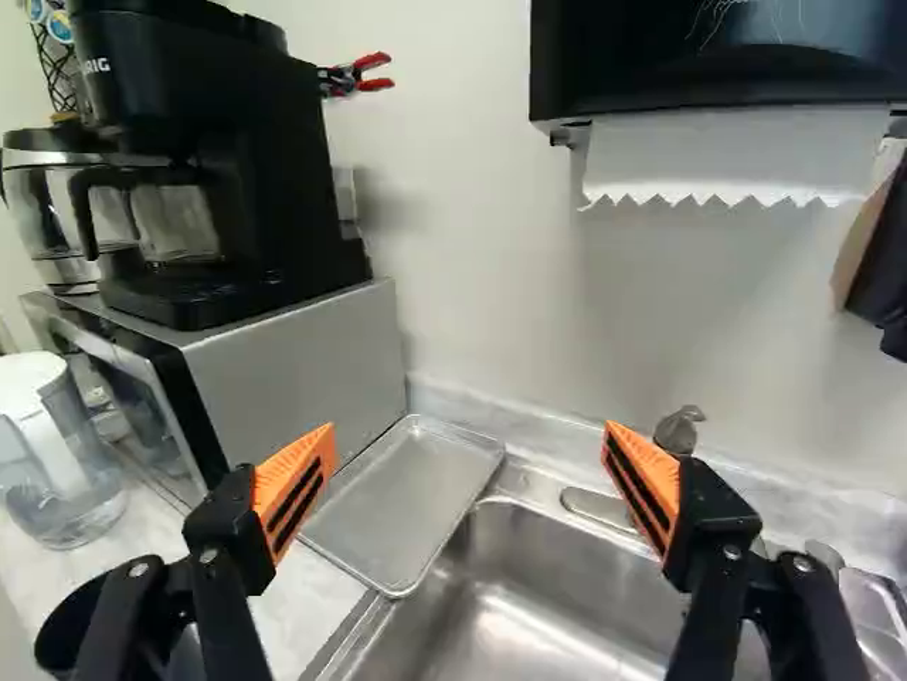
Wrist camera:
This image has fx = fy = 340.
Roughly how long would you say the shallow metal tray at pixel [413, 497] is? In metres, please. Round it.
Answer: about 0.32 m
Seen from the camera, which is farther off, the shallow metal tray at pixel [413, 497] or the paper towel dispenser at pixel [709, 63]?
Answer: the shallow metal tray
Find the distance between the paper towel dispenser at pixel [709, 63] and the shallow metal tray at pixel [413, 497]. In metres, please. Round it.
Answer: about 0.61 m
